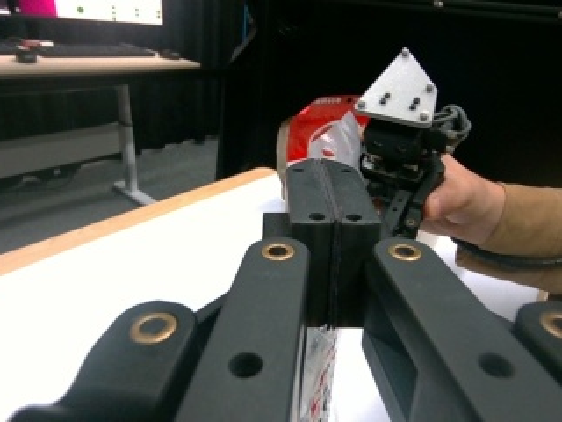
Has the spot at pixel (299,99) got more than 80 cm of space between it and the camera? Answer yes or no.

yes

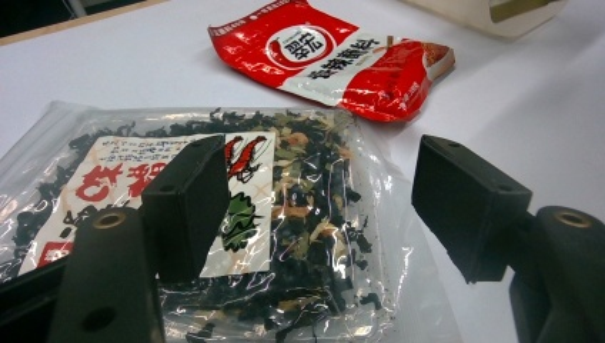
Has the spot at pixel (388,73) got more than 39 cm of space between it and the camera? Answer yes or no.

no

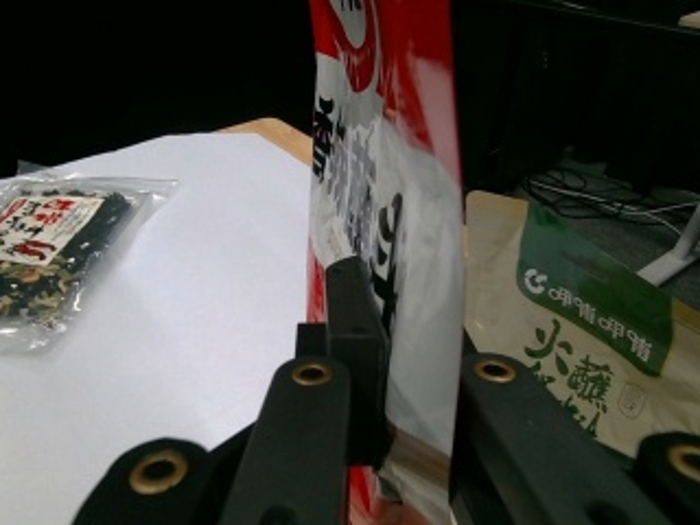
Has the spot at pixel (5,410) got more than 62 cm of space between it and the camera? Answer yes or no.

no

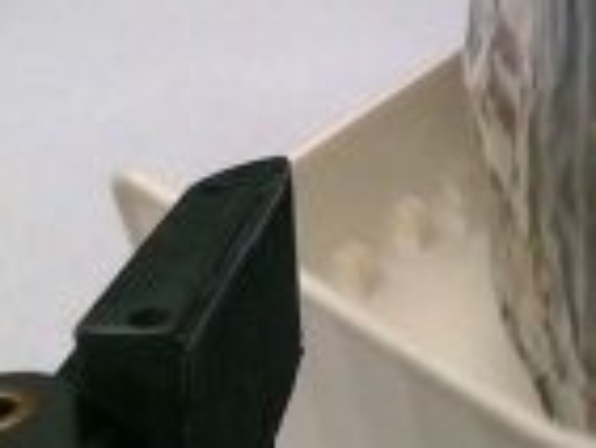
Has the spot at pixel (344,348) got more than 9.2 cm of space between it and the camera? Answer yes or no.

yes

